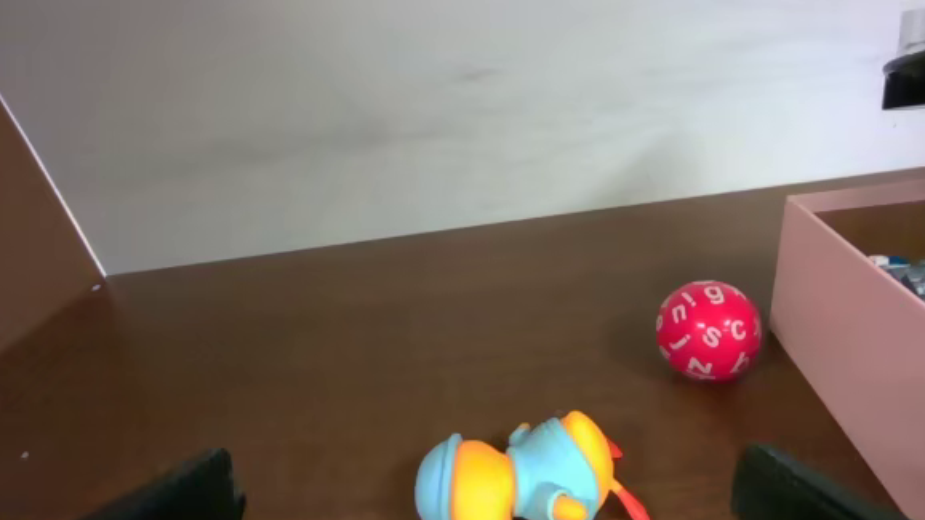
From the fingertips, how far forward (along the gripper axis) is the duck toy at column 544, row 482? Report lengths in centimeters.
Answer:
11.2 cm
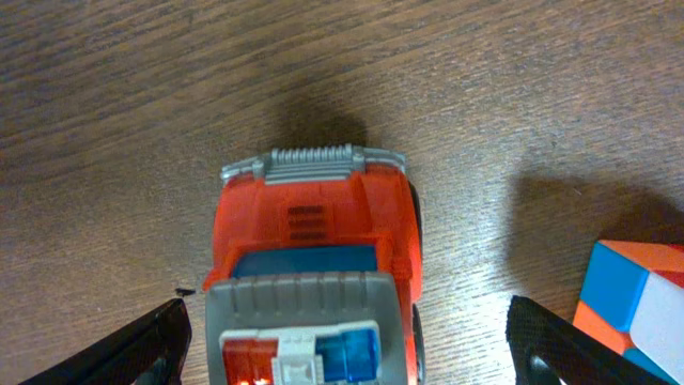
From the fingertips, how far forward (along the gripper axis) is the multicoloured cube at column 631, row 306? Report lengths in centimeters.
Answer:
1.3 cm
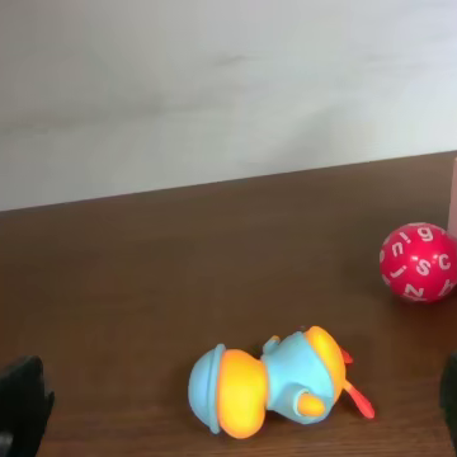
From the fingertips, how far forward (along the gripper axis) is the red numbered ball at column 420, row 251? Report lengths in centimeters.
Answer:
20.8 cm
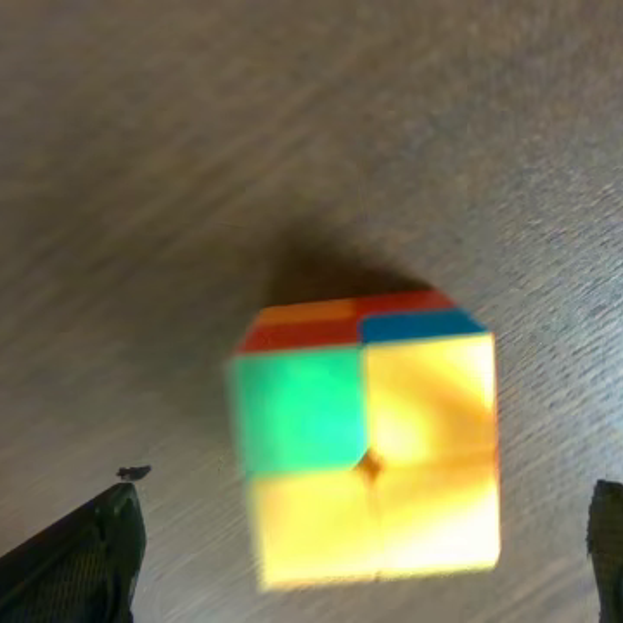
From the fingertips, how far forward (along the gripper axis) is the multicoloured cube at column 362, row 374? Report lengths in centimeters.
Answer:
1.8 cm
